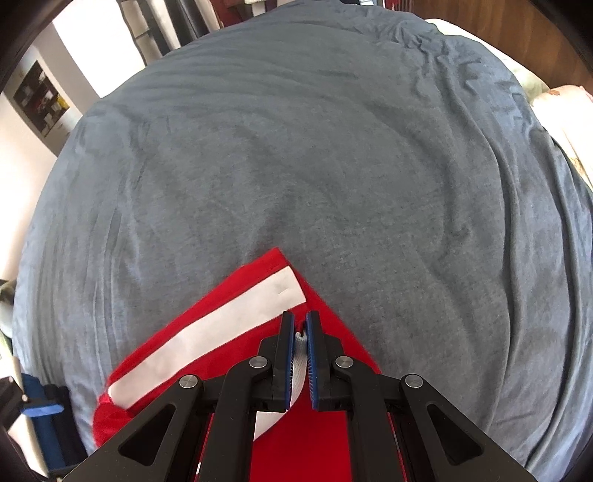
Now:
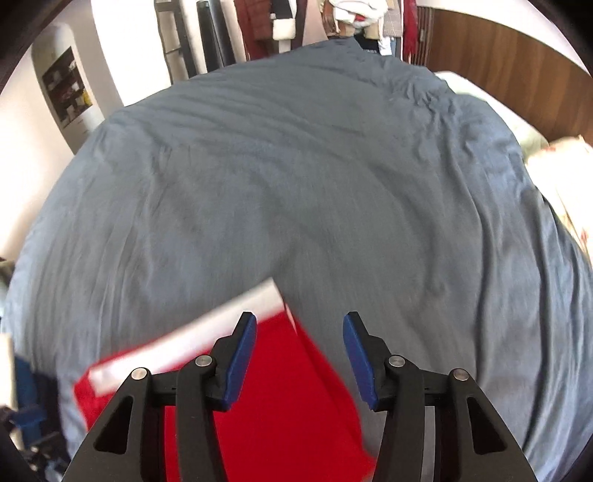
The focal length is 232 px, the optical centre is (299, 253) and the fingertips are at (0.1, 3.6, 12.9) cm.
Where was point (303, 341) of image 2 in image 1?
[314, 304]
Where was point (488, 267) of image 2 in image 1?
[510, 207]
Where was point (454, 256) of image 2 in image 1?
[474, 192]
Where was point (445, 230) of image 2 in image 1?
[459, 163]
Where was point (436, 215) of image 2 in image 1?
[446, 147]
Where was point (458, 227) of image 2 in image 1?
[473, 161]
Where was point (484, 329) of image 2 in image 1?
[514, 276]
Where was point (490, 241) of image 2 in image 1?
[508, 178]
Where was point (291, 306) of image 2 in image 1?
[295, 263]
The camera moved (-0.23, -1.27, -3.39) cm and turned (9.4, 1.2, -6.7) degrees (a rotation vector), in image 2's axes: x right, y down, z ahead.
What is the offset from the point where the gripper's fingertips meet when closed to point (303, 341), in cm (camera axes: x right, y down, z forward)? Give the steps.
Match in image 1: (314, 304)
Lens distortion: small
With the camera's turn undone = (314, 304) rotated by (-9.4, -1.2, 6.7) degrees = (301, 347)
Parallax in y = 347 - 341 = 6 px, too small to triangulate
Estimated depth ≈ 19.4 cm
Right of the camera ≈ 0.4 cm
Down from the camera ≈ 7.7 cm
From the fingertips = (right, down, depth) - fingertips = (0.4, 7.7, 19.4) - (0.1, 3.6, 12.9) = (0.3, 4.1, 6.5) cm
Would closing now pinch that exact spot? no
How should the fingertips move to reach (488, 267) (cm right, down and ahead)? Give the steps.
Match in image 1: (510, 207)
Lens distortion: too large to triangulate
Estimated depth ≈ 19.9 cm
Right of the camera ≈ 21.8 cm
Down from the camera ≈ 1.6 cm
From the fingertips = (right, down, depth) - fingertips = (21.8, 1.6, 19.9) - (0.1, 3.6, 12.9) = (21.7, -2.0, 7.0) cm
Would closing now pinch that exact spot? no
